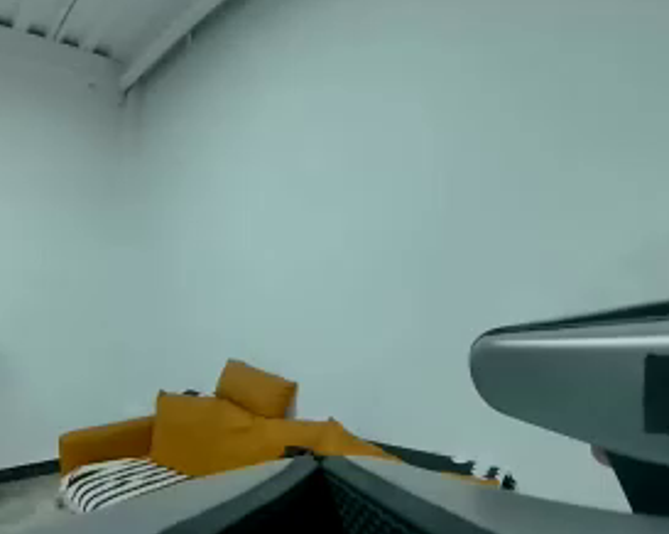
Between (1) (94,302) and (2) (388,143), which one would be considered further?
(1) (94,302)

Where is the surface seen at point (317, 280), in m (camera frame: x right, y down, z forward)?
(-0.069, 0.054, 1.494)

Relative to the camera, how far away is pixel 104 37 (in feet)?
7.44

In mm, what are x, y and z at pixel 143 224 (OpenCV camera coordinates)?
(-1356, -318, 2434)

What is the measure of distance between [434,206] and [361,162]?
14.25 inches

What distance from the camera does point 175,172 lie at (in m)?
2.25

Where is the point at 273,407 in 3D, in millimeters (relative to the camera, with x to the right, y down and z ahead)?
(-246, 576, 1431)

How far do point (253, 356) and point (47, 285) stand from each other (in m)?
1.67

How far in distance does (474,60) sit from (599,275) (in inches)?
32.28

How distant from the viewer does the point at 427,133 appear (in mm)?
1272

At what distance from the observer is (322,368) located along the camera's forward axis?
4.702ft

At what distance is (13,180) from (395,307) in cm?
262.3

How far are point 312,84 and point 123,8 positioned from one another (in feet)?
5.55

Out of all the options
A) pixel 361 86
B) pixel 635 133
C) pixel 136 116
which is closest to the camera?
pixel 635 133

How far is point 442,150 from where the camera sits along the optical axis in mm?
1235

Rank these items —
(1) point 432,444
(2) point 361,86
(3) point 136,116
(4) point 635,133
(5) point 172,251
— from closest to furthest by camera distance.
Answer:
(4) point 635,133 < (1) point 432,444 < (2) point 361,86 < (5) point 172,251 < (3) point 136,116

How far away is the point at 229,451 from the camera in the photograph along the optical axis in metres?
1.35

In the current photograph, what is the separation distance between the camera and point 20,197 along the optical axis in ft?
6.68

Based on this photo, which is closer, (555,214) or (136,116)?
(555,214)

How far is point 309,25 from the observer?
1.68 m

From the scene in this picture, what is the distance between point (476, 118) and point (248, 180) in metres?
1.11

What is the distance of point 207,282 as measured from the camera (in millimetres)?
1925

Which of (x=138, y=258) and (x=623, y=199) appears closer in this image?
(x=623, y=199)
